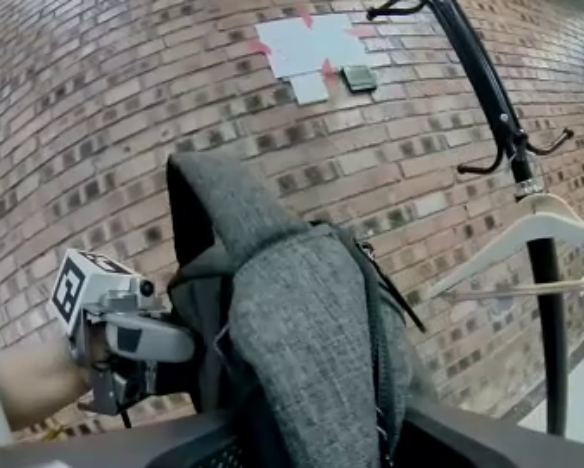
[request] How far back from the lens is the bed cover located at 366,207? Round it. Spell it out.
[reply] not in view
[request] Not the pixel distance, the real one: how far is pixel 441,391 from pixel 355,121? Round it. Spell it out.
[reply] ninety-one centimetres
